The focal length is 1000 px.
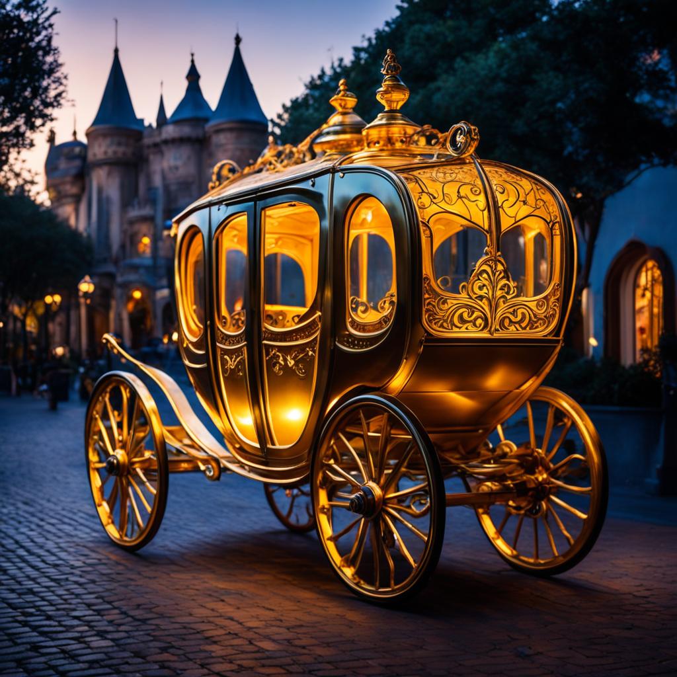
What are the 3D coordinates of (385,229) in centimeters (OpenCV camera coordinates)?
(33, -77, 703)

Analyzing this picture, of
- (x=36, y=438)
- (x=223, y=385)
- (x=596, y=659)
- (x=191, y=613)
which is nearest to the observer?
(x=596, y=659)

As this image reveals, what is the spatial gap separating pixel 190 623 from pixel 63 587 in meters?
1.19

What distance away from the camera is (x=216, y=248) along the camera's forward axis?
711cm

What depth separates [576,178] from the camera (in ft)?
50.7

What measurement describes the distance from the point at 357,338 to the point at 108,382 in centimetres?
273

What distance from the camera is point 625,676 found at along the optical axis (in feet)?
13.8

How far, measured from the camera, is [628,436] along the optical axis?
10.6m

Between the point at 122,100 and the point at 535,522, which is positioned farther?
the point at 122,100

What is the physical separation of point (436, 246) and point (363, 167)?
0.86 metres

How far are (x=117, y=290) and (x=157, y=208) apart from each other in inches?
247

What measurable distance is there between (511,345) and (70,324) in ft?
247

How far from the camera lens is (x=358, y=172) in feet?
19.1

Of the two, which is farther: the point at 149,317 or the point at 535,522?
the point at 149,317

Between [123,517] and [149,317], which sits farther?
[149,317]

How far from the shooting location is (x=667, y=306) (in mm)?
17922

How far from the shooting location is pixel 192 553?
7.06 meters

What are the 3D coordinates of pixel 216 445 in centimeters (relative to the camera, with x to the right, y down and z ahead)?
(-89, 78, 729)

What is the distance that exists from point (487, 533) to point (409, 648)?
6.91 ft

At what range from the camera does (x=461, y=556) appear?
274 inches

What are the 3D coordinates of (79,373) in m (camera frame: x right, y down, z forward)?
(-10.77, 1.44, 41.66)

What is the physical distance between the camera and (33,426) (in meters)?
20.2

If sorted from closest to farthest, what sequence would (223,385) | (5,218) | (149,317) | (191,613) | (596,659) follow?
(596,659) < (191,613) < (223,385) < (5,218) < (149,317)
